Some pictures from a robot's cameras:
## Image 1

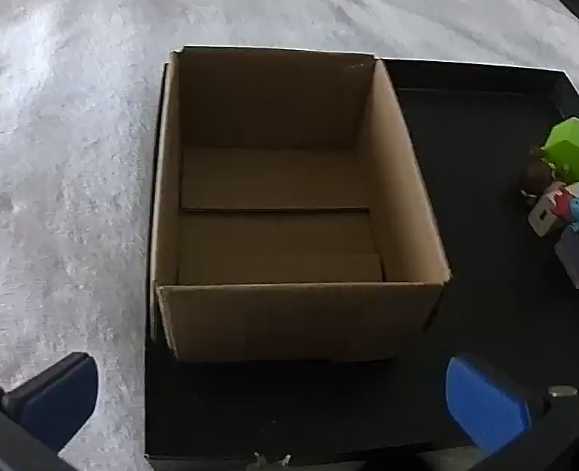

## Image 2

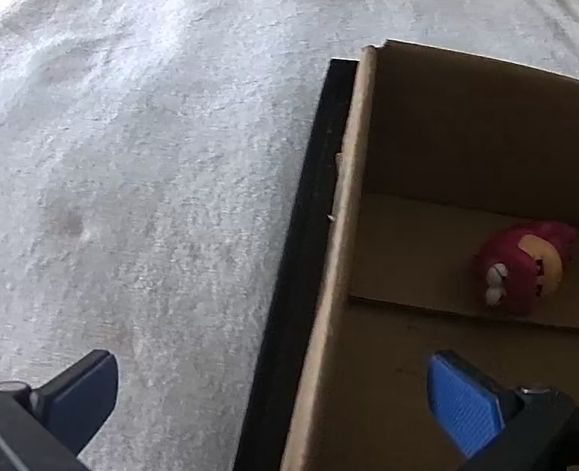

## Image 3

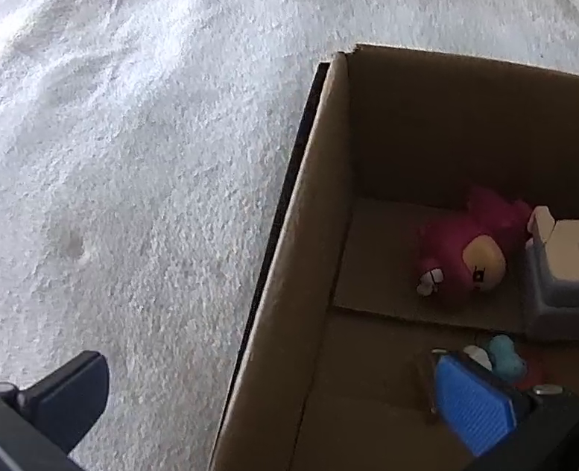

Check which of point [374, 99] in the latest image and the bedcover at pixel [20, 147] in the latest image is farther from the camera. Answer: bedcover at pixel [20, 147] in the latest image
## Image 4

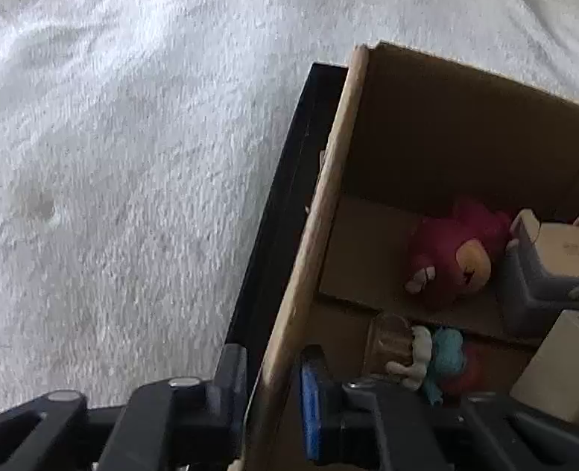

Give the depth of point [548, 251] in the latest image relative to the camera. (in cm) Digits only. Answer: 23.0
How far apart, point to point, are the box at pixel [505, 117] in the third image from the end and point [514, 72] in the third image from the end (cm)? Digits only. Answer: 2.4
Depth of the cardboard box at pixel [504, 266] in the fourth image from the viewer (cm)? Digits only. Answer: 25.4
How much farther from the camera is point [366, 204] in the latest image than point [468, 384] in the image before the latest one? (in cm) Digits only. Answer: 18.1
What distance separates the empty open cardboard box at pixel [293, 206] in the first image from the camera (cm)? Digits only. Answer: 41.2
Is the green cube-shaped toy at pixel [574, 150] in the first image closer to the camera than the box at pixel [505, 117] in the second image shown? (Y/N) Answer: N
